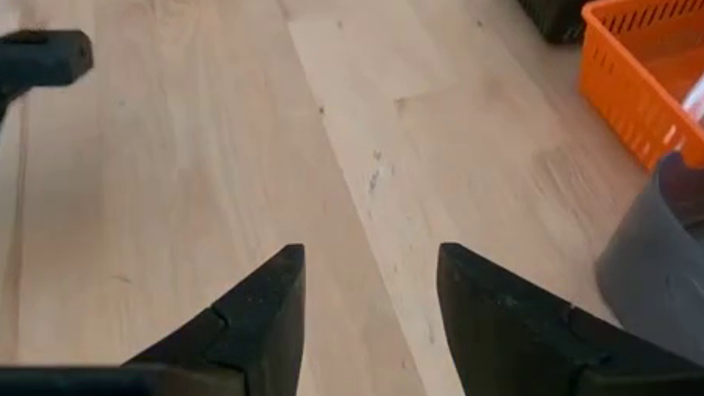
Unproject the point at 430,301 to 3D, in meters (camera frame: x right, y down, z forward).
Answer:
(0.038, 0.052, 0.257)

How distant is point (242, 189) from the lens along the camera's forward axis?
0.958 ft

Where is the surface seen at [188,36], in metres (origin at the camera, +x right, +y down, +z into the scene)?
(-0.122, -0.120, 0.361)

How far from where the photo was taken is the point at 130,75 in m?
0.341

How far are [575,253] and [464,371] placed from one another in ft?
0.663

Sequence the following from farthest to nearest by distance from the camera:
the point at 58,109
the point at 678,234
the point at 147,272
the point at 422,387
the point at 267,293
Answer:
the point at 58,109 > the point at 147,272 > the point at 422,387 > the point at 678,234 > the point at 267,293

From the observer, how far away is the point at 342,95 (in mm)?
329

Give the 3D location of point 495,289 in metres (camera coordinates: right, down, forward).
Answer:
(0.023, 0.014, 0.083)

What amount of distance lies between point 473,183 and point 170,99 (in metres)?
0.203

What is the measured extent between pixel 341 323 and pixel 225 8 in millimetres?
260

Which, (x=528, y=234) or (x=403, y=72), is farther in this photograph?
(x=403, y=72)

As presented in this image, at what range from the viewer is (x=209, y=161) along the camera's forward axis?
30.3 centimetres

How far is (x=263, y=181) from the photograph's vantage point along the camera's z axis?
0.967 feet

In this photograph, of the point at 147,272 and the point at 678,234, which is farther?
the point at 147,272

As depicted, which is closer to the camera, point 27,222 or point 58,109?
point 27,222

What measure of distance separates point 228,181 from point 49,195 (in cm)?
10.9

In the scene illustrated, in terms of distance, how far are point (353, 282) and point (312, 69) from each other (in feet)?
0.515

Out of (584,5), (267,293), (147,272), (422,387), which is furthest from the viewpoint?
(584,5)

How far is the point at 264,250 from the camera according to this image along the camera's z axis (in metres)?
0.272

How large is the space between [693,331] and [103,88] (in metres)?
0.353

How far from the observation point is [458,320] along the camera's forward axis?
0.312ft

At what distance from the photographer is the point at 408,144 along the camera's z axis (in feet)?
1.013

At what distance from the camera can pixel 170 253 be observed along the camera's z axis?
27.0 centimetres
